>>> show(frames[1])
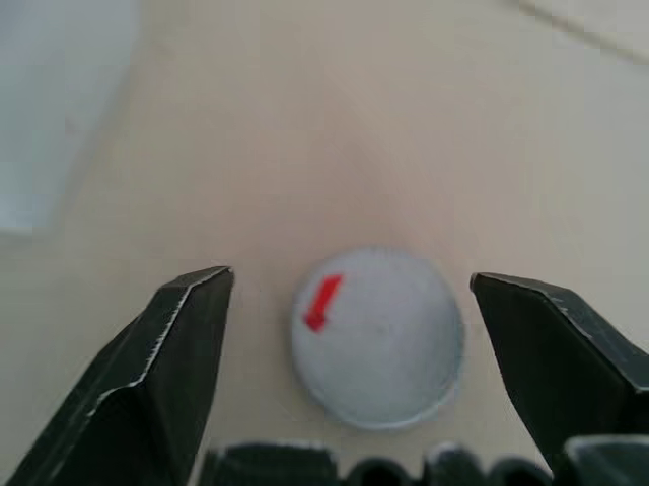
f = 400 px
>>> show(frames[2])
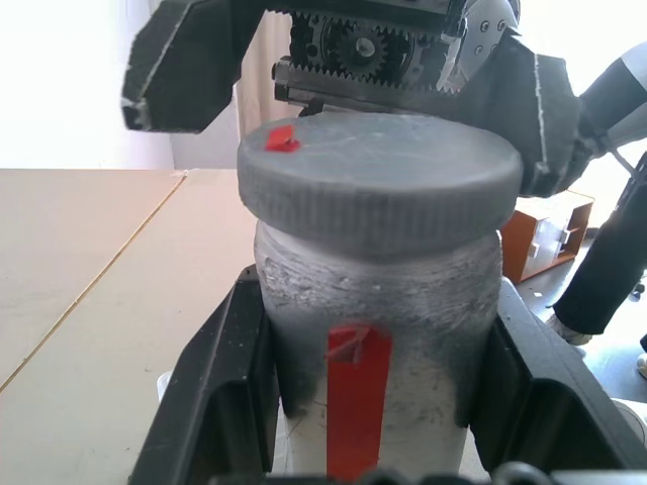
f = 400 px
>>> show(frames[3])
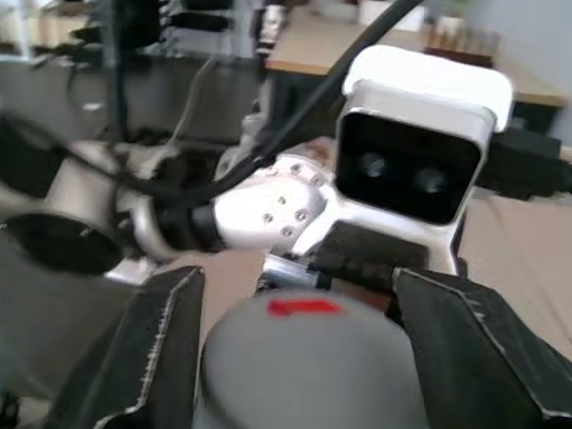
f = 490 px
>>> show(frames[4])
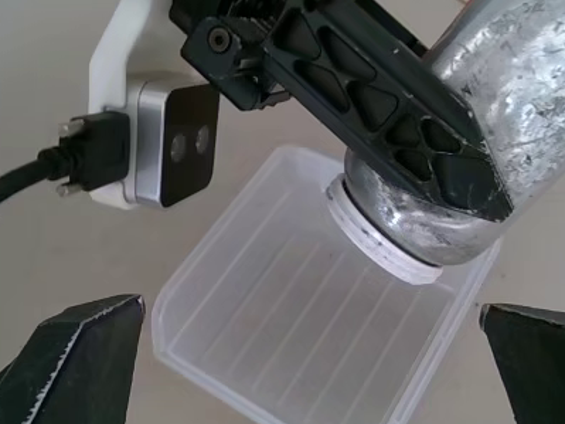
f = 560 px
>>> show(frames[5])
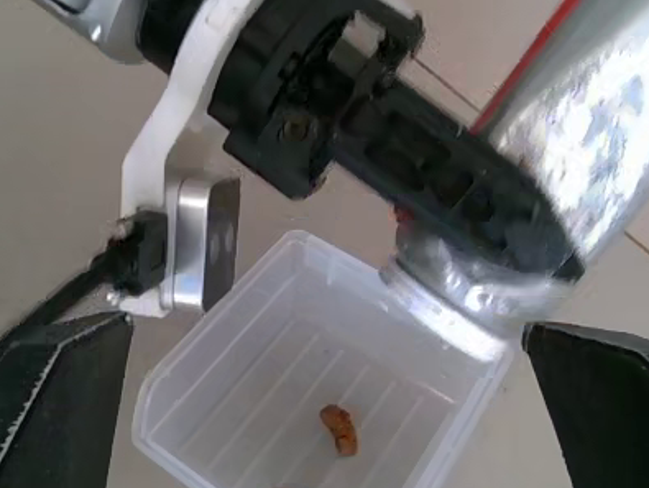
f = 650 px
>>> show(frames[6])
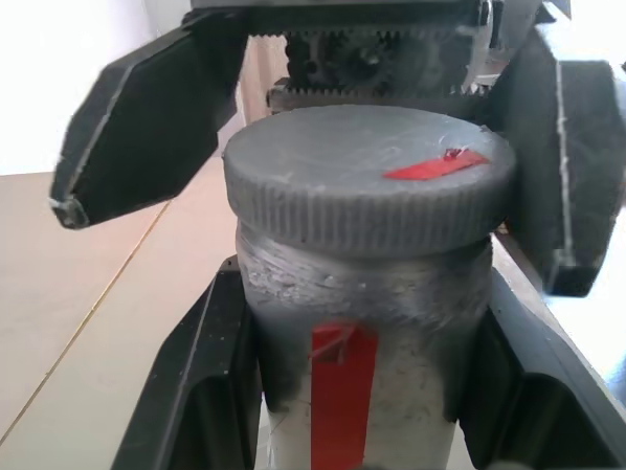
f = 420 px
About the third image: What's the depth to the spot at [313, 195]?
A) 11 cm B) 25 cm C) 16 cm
B

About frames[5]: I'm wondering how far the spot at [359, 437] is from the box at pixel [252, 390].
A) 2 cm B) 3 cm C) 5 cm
C

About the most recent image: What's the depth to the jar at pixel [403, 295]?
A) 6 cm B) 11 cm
A

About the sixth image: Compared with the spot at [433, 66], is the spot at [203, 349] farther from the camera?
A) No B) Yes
A

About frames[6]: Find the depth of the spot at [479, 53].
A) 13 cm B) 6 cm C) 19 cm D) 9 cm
D

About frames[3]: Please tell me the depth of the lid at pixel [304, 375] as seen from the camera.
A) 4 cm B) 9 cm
B

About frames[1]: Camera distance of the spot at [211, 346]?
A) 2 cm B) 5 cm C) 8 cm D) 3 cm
C

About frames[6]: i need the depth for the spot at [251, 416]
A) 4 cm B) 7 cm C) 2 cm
B

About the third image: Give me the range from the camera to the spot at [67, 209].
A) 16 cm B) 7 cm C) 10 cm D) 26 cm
D

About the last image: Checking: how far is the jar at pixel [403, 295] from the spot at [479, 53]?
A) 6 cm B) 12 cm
A

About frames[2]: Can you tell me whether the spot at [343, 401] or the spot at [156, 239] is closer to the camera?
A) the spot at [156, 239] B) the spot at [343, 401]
B

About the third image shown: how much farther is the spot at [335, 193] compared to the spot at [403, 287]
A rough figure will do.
6 cm

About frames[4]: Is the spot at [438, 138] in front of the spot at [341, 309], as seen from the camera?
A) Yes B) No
A

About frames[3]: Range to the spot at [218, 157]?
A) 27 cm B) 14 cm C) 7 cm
A

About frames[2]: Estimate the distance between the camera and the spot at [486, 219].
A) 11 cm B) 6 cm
B

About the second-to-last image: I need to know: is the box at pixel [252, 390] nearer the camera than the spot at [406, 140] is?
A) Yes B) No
B

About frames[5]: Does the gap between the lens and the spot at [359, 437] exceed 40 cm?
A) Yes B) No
B

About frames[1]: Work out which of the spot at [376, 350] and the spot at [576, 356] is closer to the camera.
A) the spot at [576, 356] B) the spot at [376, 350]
A

